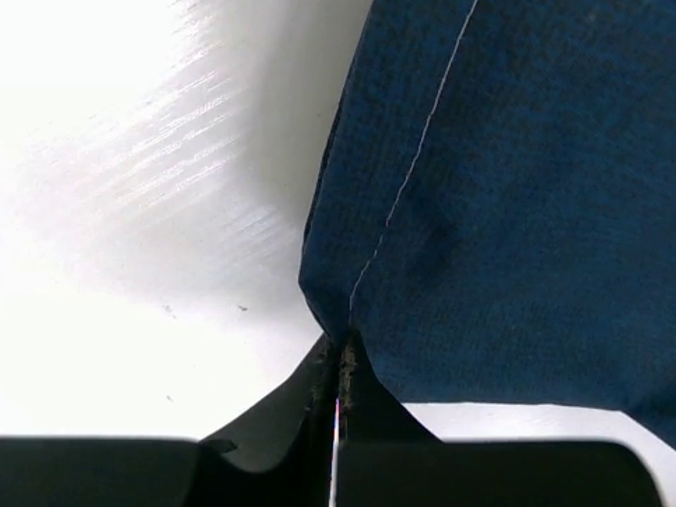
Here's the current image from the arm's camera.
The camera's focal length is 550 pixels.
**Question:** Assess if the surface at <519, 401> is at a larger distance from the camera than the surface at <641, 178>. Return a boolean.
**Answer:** True

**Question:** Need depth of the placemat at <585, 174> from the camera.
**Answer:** 139 mm from the camera.

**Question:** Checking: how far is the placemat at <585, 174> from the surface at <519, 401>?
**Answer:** Around 89 mm, point to point.

